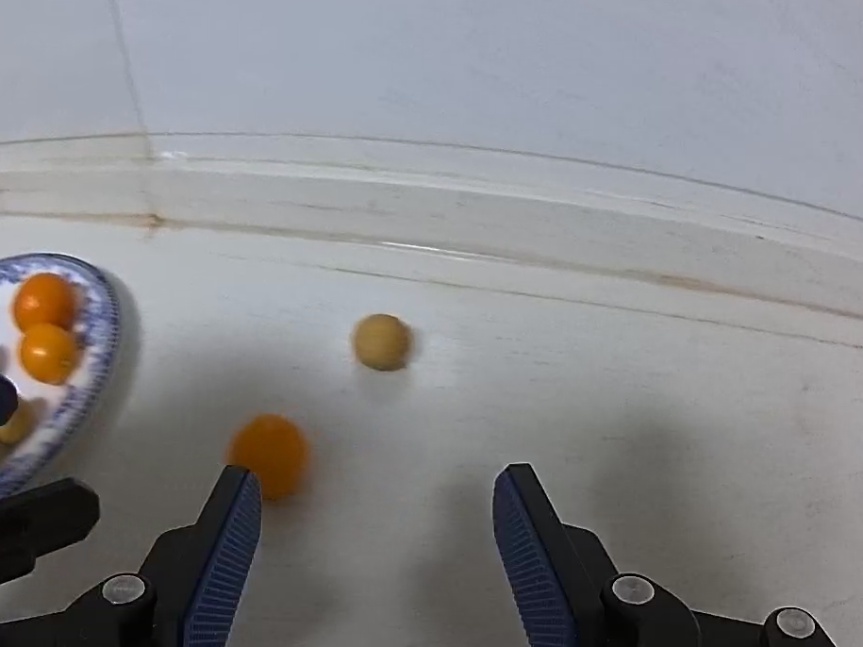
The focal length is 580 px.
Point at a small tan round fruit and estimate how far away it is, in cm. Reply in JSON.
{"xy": [380, 339], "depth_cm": 26.4}
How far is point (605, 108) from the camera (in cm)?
27.0
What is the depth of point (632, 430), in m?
0.24
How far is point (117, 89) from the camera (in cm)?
33.3
